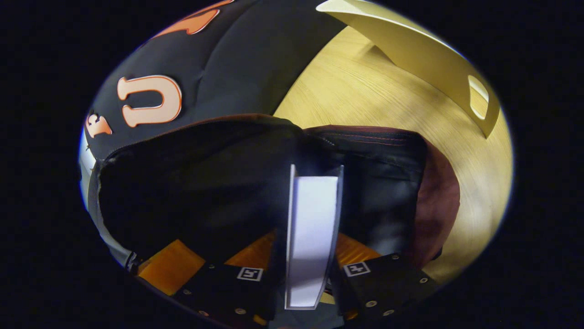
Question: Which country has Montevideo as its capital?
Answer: Montevideo is the capital of Uruguay.

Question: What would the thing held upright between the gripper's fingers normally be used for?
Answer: Reading

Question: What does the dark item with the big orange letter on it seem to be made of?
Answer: Fabric

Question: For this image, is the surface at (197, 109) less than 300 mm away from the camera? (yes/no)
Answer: no

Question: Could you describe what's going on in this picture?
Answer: A gripper is holding what looks like a book with pale pages, seen edge-on, in front of a dark, open fabric item decorated with orange letters. A pale, wood-like surface shows on the right, with a yellowish piece that has a slot in it near the top. The view is rounded, with black all around it.

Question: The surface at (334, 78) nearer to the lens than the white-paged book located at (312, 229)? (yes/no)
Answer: no

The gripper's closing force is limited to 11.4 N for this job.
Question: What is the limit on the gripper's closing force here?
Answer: The closing force is limited to 11.4 N.

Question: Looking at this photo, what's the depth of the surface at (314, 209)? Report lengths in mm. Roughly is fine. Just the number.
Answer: 98

